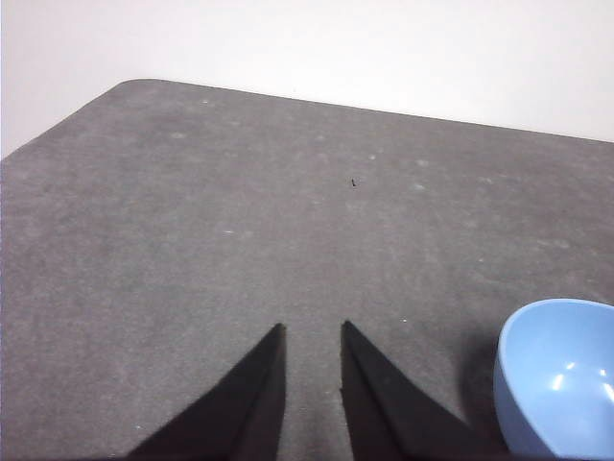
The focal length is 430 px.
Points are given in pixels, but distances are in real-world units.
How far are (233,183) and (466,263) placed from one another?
0.763 feet

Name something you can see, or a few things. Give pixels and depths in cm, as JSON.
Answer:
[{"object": "bowl", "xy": [562, 375], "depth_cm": 26.3}]

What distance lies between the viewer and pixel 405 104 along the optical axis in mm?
701

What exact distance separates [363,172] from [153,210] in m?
0.236

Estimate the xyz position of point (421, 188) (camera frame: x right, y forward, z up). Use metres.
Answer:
(0.119, 0.483, 0.047)

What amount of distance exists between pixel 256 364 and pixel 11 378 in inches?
7.90

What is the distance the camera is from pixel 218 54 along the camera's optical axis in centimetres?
66.6

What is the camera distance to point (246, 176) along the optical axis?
1.489 feet

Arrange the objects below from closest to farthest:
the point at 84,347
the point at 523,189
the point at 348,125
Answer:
the point at 84,347, the point at 523,189, the point at 348,125

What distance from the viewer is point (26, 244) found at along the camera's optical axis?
0.318 meters

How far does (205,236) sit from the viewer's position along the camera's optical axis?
35.4 cm

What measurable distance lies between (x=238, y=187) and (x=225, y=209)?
0.146 ft

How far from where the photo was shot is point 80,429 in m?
0.210

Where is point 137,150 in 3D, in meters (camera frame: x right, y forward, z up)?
(-0.190, 0.471, 0.087)

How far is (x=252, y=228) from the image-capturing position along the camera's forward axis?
37.4 centimetres

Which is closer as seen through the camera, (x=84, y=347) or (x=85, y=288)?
(x=84, y=347)

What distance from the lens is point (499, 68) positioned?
26.29 inches

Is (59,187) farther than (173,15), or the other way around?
(173,15)
